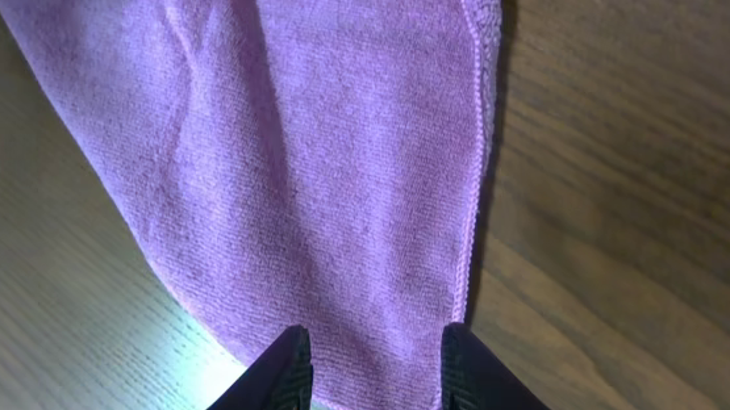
> From the camera, how far is the spot at x=221, y=25?
A) 8 inches
B) 5 inches
A
> How far is the spot at x=571, y=15 located from the spot at x=122, y=263?
A) 5 inches
B) 10 inches
B
> Determine whether the spot at x=122, y=263 or the spot at x=521, y=22 is closer to the camera.
A) the spot at x=521, y=22
B) the spot at x=122, y=263
A
> So how far away from us is the spot at x=571, y=15 in this picture?
A) 7 inches
B) 12 inches
A
> Estimate the distance from the camera to the spot at x=413, y=36.
A) 4 inches
B) 14 inches
C) 7 inches
C
> the depth at the spot at x=274, y=255?
A) 8 inches
B) 4 inches
A
> What's the camera's distance to the spot at x=453, y=70?
A) 7 inches
B) 26 inches
C) 14 inches
A
